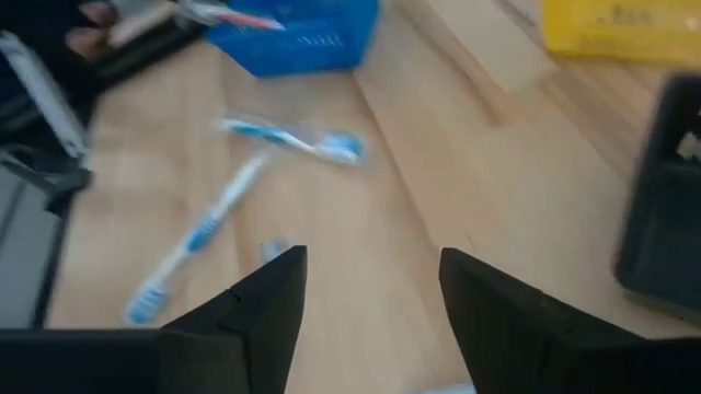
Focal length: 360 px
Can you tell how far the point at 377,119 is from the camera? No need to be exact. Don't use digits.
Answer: Eleven inches.
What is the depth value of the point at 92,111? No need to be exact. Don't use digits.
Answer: Nineteen inches.
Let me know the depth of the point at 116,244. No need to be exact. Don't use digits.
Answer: Thirteen inches.
